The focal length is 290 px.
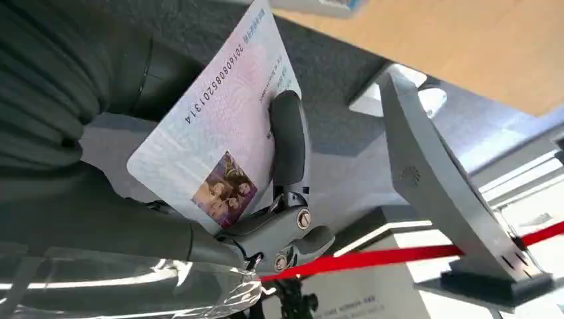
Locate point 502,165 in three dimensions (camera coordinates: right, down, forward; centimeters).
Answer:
(217.4, 4.1, 281.7)

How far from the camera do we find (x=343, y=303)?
353.3 centimetres

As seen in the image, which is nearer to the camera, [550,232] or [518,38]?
[518,38]

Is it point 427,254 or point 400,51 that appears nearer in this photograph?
point 400,51

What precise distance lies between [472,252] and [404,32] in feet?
3.30

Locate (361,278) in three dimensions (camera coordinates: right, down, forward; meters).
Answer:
(0.915, 1.360, 3.324)

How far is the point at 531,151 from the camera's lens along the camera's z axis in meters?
2.63

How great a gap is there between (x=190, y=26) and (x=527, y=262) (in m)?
1.41

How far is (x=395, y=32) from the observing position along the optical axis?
0.25 metres

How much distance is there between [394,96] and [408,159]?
0.29 metres

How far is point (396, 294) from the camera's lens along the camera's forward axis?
290.3cm

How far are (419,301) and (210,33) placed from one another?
288.5 cm

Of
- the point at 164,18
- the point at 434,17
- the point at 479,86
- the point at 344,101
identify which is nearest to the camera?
the point at 434,17

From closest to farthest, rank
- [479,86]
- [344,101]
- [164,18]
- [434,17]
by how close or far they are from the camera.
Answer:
1. [434,17]
2. [479,86]
3. [164,18]
4. [344,101]

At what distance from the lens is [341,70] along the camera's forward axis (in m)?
1.29

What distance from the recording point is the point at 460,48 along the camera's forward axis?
0.939 ft

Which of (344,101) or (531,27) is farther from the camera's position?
(344,101)

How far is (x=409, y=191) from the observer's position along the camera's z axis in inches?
47.38

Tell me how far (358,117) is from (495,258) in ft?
3.07

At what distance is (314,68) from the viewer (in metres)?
1.25

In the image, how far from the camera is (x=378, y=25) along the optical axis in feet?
0.79

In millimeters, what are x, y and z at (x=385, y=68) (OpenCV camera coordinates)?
(467, -423, 1303)

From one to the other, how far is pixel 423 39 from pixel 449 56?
0.05 metres
